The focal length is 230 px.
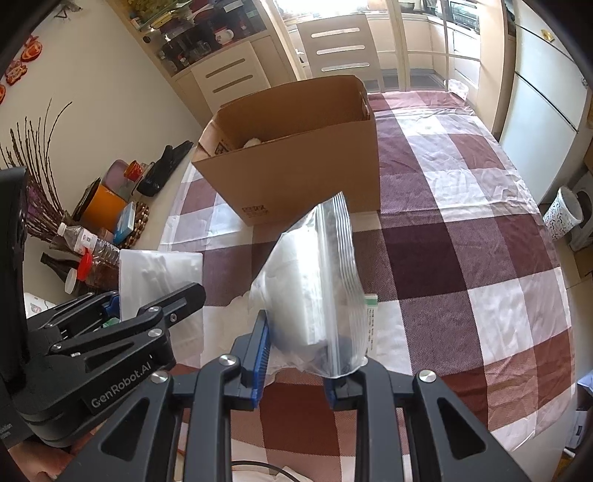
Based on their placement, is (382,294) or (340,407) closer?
(340,407)

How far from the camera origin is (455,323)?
217mm

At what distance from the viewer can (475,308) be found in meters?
0.213

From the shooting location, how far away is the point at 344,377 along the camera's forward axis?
77 millimetres

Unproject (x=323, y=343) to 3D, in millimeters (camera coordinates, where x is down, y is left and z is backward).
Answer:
(36, -12, -85)

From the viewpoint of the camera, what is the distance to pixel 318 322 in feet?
0.293

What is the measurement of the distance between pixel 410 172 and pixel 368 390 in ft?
1.134

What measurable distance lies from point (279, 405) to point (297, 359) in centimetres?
22.1

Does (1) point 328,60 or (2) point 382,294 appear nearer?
(2) point 382,294

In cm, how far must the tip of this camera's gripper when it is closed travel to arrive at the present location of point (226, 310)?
23.0

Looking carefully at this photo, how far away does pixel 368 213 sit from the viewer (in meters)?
0.316

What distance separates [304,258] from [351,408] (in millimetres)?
66

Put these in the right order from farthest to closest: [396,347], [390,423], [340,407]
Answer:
[396,347], [340,407], [390,423]

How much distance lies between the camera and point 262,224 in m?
0.372

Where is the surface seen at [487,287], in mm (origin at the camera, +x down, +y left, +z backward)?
(46, -250, -214)

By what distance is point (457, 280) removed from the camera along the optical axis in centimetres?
23.6

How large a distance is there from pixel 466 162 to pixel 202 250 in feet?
1.644

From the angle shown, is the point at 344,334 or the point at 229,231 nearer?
the point at 344,334

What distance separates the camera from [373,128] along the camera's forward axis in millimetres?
199

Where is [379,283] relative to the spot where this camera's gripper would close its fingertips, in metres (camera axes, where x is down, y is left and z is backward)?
(0.004, -0.107, -0.144)

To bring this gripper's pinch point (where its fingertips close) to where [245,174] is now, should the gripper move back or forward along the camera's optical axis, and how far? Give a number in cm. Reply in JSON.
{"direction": "forward", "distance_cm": 14.2}

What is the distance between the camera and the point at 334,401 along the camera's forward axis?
0.069 metres

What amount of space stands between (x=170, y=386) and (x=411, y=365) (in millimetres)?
253

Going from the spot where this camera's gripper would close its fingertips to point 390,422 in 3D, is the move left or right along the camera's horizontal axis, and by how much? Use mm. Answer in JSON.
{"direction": "right", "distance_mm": 27}

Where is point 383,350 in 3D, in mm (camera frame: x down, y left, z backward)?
(116, -105, -237)

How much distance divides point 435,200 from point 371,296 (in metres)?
0.175

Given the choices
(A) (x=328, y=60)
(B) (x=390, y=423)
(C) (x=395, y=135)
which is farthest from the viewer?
(A) (x=328, y=60)
